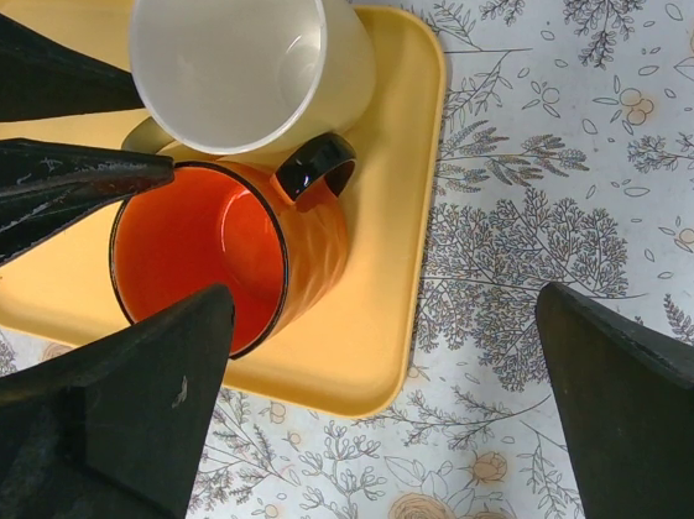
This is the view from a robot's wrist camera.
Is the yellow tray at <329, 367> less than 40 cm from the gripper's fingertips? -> Yep
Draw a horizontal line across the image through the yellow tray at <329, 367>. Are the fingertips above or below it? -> The fingertips appear above the yellow tray at <329, 367> in the image.
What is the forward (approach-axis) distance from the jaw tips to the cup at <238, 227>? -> Roughly 0.104 m ahead of the tips.
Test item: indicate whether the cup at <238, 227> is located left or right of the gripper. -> Left!
